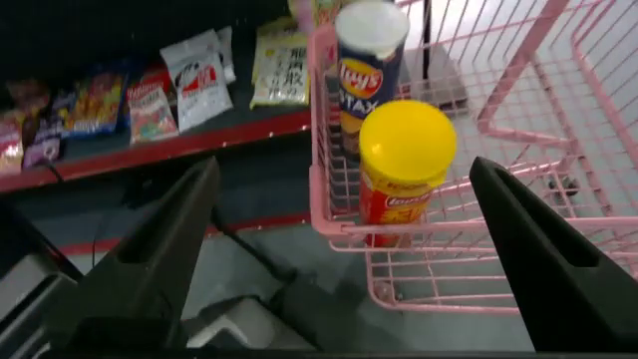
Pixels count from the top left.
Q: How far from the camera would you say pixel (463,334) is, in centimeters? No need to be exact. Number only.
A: 87
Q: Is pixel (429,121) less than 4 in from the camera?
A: No.
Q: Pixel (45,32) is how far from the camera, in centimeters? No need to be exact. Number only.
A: 83
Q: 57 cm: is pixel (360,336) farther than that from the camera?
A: Yes.
